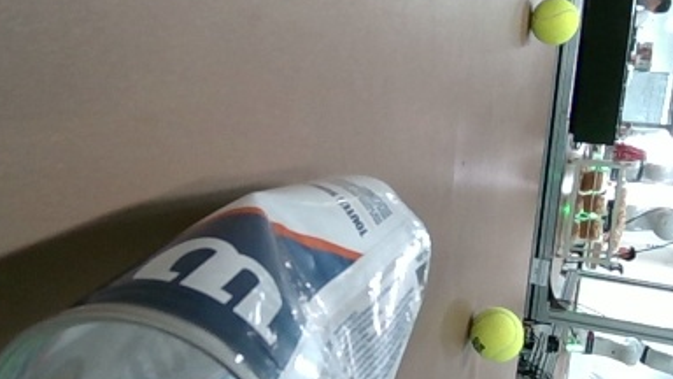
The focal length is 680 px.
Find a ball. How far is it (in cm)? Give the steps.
Position in the image: (495, 328)
Endpoints: (496, 307), (496, 360)
Size in the image = 360 - 307 = 53 px
Actual size: about 6.4 cm
Depth = focal length * actual size / size in the image = 680 * 6.4 / 53 = 82.1 cm
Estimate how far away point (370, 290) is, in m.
0.208
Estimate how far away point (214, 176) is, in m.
0.259
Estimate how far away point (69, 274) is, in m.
0.194
